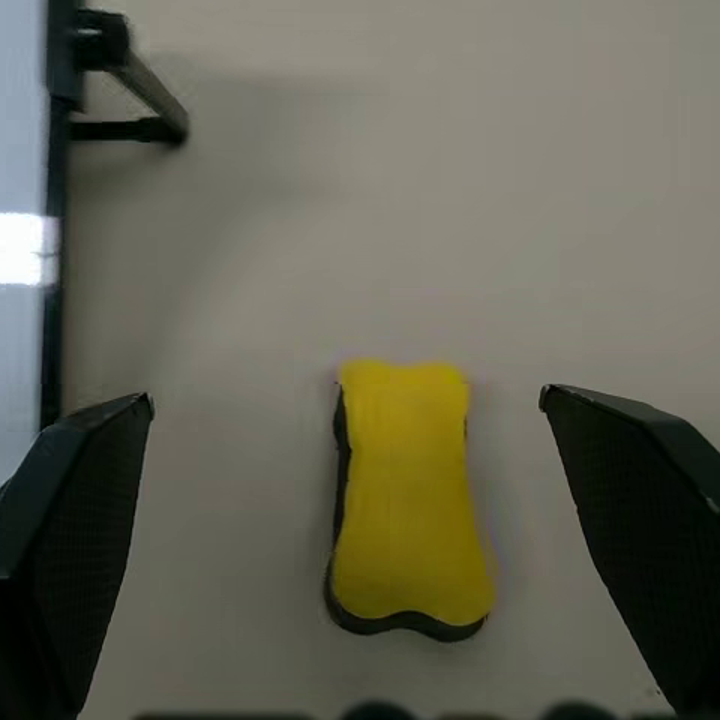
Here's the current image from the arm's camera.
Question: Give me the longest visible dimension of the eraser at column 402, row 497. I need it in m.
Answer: Approx. 0.068m.

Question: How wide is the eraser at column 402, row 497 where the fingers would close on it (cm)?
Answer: Approx. 3.4cm.

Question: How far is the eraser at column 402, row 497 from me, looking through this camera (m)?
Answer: Approx. 0.148m.

